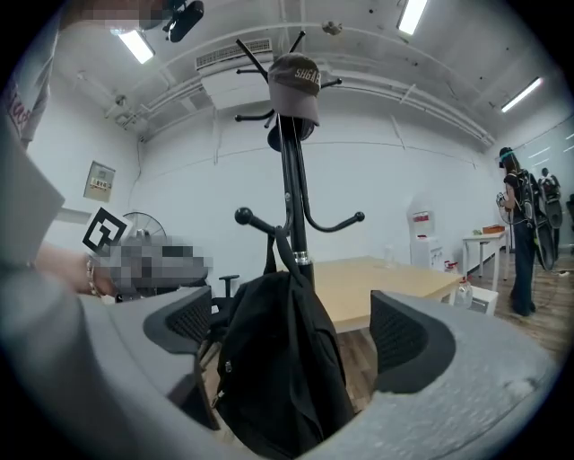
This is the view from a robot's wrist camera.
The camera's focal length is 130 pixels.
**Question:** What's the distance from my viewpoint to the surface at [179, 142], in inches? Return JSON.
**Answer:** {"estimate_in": 61.4}

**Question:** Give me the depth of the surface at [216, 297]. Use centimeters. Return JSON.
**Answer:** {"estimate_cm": 118.9}

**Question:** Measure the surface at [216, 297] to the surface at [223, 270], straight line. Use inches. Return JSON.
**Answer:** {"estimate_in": 11.5}

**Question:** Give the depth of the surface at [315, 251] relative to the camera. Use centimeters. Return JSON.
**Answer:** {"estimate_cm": 133.1}

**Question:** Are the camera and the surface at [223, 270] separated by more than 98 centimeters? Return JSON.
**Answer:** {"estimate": true}

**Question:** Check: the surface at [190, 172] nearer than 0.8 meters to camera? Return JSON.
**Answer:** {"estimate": false}

